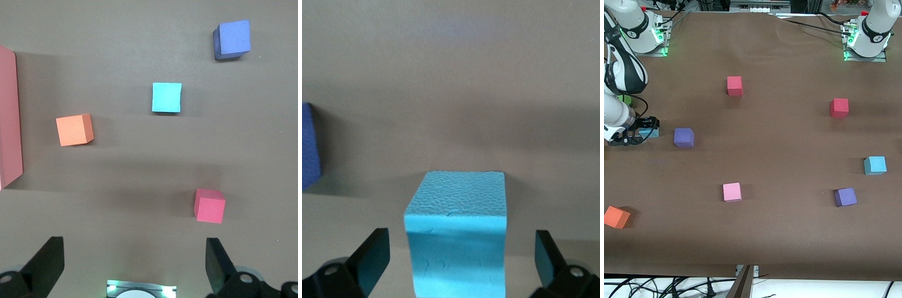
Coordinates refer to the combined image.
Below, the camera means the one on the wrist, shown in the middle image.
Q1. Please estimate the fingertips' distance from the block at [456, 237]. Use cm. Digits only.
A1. 2.6

